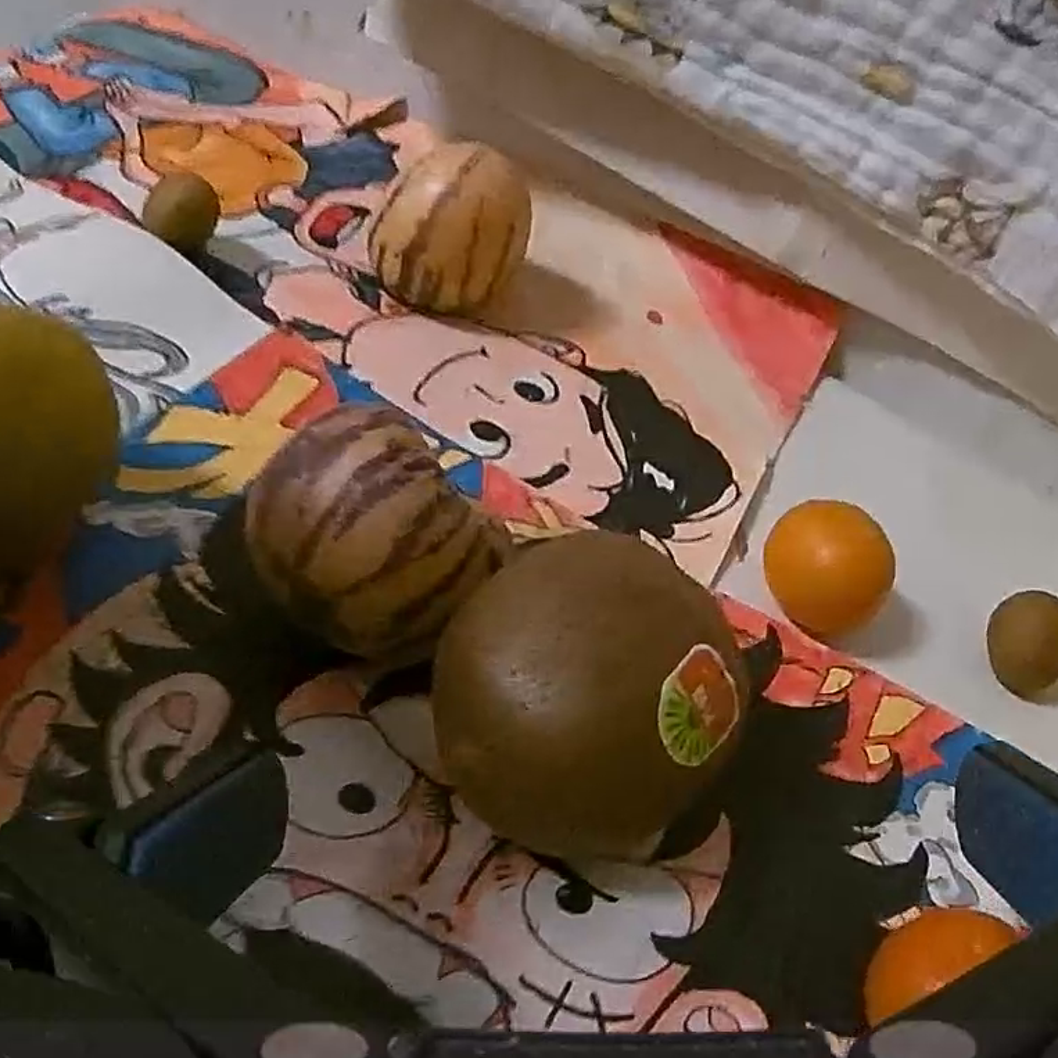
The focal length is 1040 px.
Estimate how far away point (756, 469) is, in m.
0.323
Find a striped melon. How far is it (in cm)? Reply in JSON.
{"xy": [372, 549], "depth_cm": 18.5}
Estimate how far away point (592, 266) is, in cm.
38.0
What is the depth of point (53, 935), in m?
0.068
